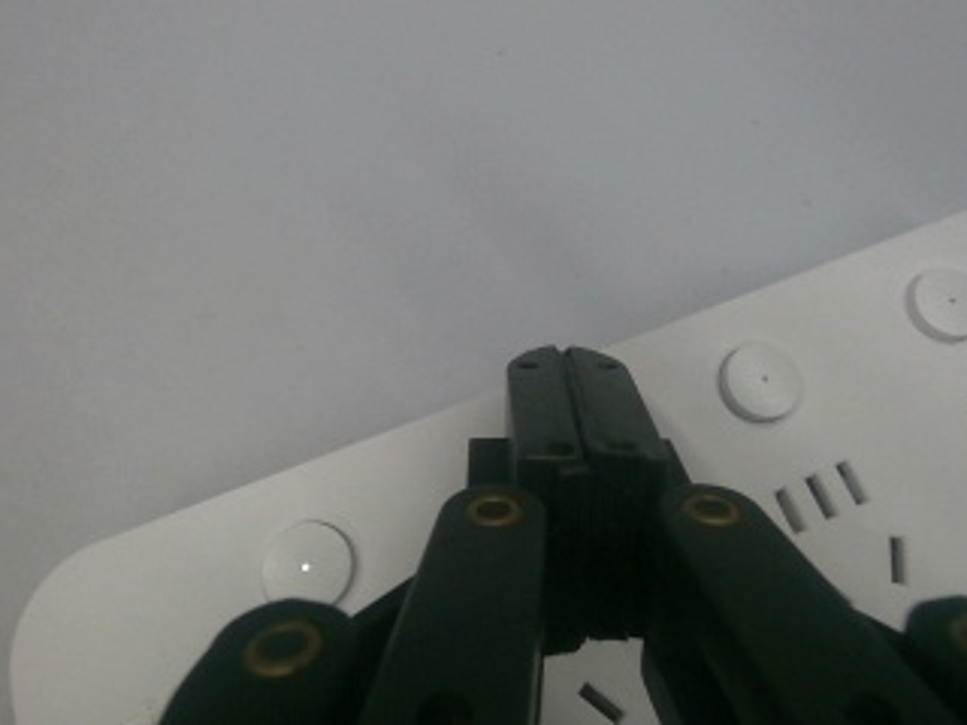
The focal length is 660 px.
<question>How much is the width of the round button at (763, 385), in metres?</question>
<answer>0.015 metres.</answer>
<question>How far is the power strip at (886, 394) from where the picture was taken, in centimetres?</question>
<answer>12.1 centimetres.</answer>
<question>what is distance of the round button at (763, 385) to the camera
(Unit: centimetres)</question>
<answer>11.9 centimetres.</answer>
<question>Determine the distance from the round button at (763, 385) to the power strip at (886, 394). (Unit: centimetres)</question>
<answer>2.4 centimetres.</answer>
